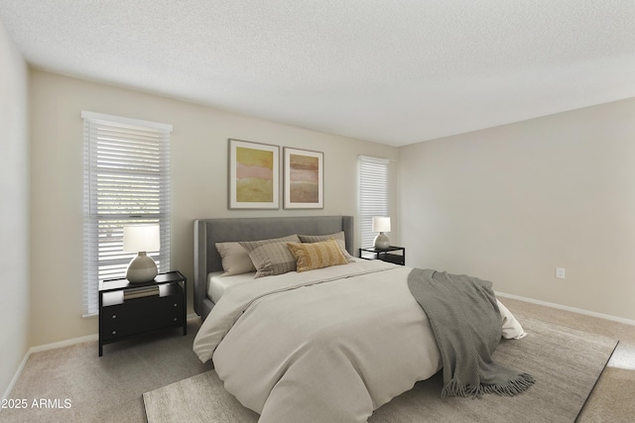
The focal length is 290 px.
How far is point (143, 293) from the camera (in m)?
2.705
